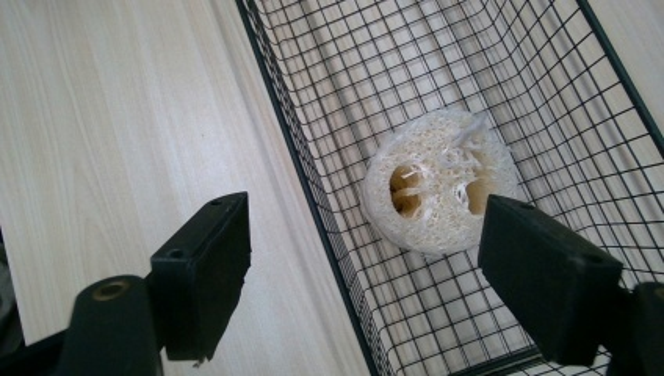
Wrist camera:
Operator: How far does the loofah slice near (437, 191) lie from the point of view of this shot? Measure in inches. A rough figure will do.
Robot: It's about 6in away.
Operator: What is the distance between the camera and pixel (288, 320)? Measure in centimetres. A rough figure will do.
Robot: The camera is 22cm from pixel (288, 320).
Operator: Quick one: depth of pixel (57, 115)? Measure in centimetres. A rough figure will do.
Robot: Looks like 26cm.
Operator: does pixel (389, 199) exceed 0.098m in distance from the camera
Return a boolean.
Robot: true
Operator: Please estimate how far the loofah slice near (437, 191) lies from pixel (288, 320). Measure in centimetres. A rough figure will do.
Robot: approx 14cm
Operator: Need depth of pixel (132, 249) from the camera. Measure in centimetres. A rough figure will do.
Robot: Pixel (132, 249) sits about 24cm away.
